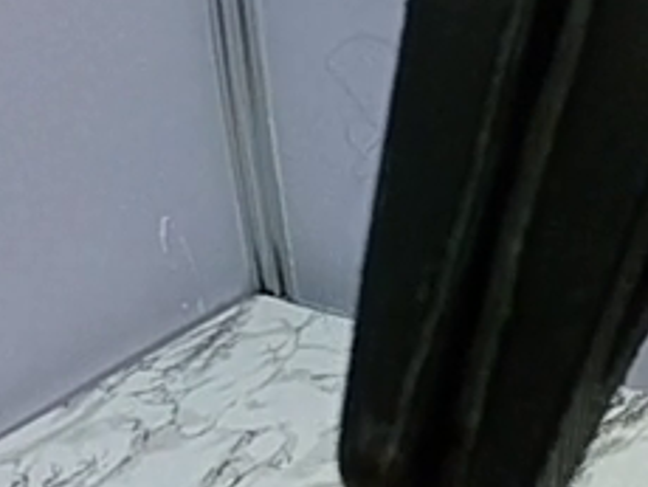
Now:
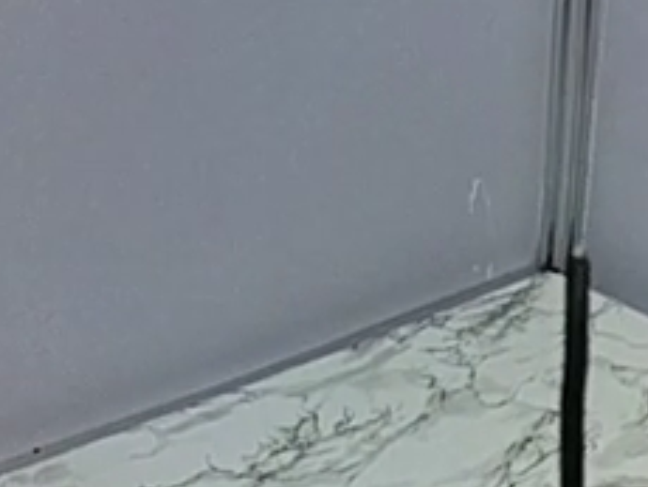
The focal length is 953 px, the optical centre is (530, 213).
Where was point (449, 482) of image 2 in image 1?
out of view
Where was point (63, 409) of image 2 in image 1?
out of view
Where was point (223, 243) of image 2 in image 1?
out of view
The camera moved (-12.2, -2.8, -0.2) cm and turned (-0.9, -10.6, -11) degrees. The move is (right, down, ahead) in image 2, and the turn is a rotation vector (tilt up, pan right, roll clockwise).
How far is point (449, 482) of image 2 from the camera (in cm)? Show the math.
Match in image 1: out of view, so can't triangulate
Estimated depth ≈ 61.7 cm
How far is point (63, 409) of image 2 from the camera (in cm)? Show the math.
Match in image 1: out of view, so can't triangulate
Estimated depth ≈ 63.0 cm
